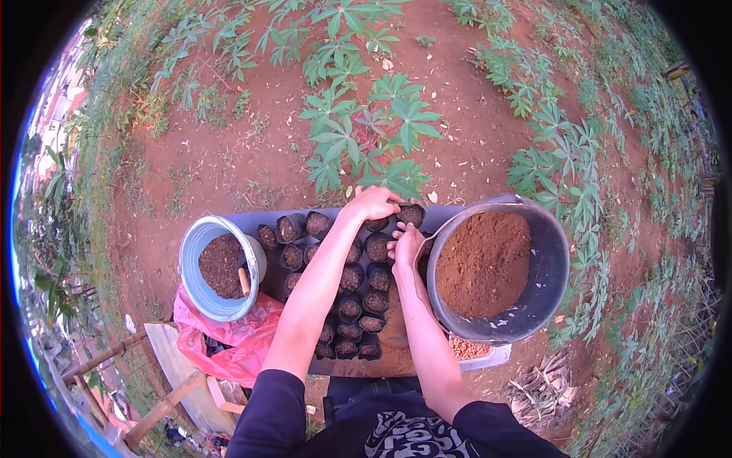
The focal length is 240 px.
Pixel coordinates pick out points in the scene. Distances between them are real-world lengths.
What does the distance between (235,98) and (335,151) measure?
1204mm

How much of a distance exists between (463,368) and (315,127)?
100.6cm

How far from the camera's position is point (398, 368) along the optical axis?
0.603 meters

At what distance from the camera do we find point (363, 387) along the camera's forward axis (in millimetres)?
528

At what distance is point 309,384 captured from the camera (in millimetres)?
1372

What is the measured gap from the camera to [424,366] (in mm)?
366

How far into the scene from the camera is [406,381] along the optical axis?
1.838 feet

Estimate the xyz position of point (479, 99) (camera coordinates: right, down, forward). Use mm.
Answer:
(705, -888, 1226)

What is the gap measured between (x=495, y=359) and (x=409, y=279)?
47.2cm

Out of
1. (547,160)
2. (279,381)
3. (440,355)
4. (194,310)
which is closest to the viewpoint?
(279,381)

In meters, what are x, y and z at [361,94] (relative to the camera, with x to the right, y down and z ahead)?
(-0.060, -0.883, 1.288)

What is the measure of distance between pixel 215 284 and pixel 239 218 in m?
0.198

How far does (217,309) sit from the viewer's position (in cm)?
48.2

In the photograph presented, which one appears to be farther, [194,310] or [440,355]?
[194,310]

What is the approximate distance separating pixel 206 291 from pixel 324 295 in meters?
0.399

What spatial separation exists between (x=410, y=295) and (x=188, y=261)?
56.6cm

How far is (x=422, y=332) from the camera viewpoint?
15.39 inches

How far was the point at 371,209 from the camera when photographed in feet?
1.480

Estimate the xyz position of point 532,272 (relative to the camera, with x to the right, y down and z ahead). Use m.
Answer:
(0.401, 0.093, 0.477)

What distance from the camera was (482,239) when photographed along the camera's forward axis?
49.4 centimetres

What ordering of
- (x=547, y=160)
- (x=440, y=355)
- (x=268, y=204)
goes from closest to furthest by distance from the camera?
(x=440, y=355)
(x=547, y=160)
(x=268, y=204)

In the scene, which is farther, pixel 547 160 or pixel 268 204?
pixel 268 204

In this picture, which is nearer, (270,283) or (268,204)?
(270,283)
